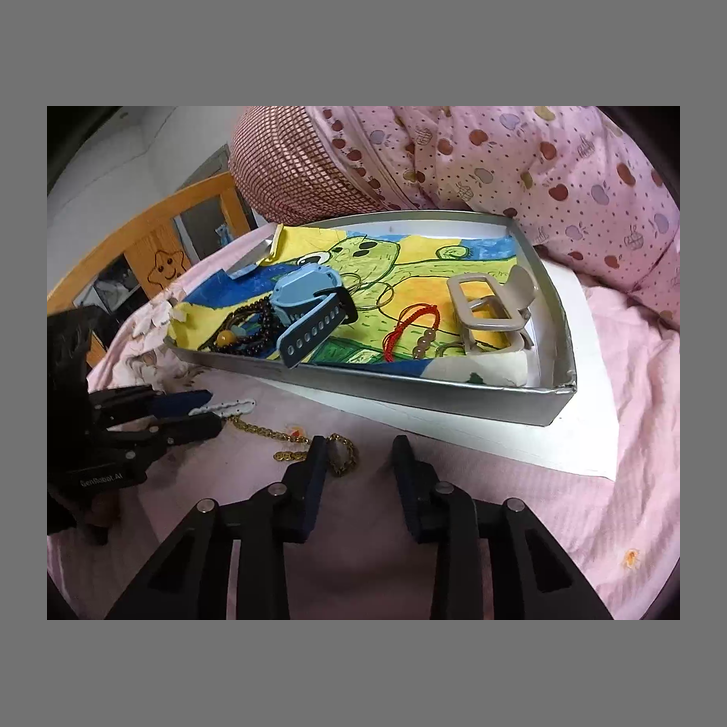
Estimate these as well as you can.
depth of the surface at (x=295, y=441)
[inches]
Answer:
5.1
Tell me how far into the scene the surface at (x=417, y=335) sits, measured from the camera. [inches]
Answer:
6.2
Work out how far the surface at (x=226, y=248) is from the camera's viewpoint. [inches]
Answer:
15.5
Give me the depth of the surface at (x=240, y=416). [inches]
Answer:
5.9
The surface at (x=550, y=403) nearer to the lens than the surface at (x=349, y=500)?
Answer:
Yes
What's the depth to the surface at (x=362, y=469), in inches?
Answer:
4.4
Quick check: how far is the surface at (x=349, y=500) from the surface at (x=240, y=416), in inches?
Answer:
3.7
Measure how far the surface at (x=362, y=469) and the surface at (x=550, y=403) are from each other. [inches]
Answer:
3.7
